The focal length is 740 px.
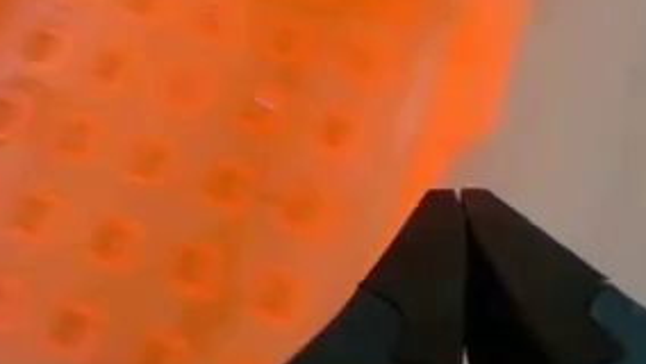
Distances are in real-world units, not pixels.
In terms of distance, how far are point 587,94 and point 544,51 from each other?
14mm

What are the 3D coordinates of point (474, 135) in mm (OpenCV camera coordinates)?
(31, -10, 150)

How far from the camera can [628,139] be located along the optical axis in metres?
0.151

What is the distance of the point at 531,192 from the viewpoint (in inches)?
5.85

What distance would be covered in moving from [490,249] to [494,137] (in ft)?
0.234

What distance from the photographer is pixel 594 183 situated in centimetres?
14.8

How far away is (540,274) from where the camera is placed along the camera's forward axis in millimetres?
77

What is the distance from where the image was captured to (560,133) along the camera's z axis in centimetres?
15.3

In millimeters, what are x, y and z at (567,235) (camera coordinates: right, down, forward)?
(49, 11, 145)

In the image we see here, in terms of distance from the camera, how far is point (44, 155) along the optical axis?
0.475 feet

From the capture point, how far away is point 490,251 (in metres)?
0.084

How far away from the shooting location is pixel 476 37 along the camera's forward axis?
0.155 m

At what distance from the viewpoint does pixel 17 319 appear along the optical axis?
0.137 meters

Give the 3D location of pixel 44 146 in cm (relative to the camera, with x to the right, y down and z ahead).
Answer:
(-5.2, -0.7, 14.5)

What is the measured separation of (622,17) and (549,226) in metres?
0.054
